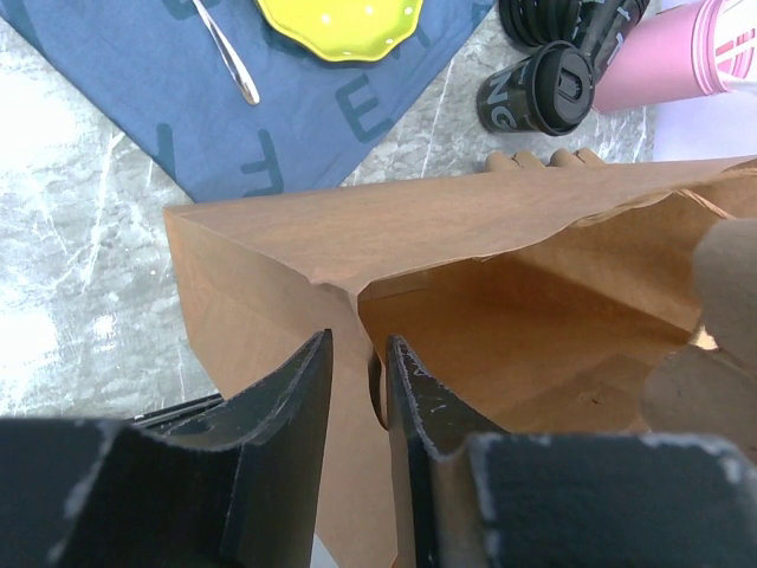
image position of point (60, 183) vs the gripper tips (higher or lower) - higher
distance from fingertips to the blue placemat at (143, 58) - 12.4 in
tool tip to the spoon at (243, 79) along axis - 11.5 in
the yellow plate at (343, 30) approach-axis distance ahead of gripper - 14.3 in
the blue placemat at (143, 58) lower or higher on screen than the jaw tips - higher
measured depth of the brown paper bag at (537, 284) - 14.5 in
